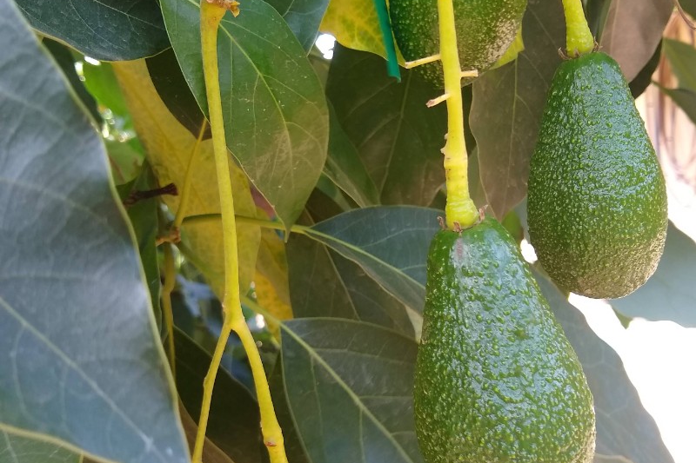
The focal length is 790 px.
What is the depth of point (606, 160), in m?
0.450
